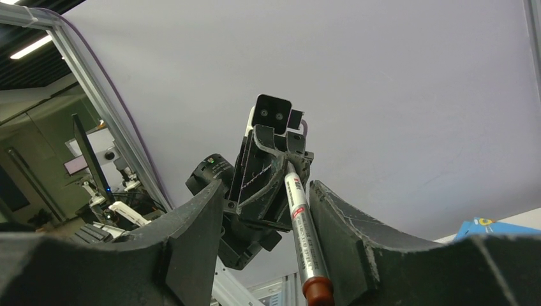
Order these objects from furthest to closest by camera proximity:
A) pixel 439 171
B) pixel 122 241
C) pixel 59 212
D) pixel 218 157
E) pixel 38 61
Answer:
pixel 59 212 → pixel 38 61 → pixel 439 171 → pixel 218 157 → pixel 122 241

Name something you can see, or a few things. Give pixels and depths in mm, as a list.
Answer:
- pen (301, 223): 125 mm

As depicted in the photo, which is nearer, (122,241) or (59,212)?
(122,241)

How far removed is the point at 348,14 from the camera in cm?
63.1

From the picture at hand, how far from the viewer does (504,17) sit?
61.3cm

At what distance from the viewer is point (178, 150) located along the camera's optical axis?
767 mm

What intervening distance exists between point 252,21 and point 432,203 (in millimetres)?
681

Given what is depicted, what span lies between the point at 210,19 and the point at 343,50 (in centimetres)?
32.5

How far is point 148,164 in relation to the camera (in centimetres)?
77.8

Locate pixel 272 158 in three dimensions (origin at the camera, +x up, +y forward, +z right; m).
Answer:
(-0.004, 0.220, 0.002)

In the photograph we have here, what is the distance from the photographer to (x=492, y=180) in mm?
737

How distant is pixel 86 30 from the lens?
68.4 cm

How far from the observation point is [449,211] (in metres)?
0.772

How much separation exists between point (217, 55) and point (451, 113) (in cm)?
60.3

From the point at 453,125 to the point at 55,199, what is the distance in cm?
592.5

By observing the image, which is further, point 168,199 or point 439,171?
point 168,199

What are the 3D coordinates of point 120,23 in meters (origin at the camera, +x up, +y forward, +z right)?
(0.321, 0.671, -0.364)

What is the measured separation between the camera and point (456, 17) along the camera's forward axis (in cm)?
61.8
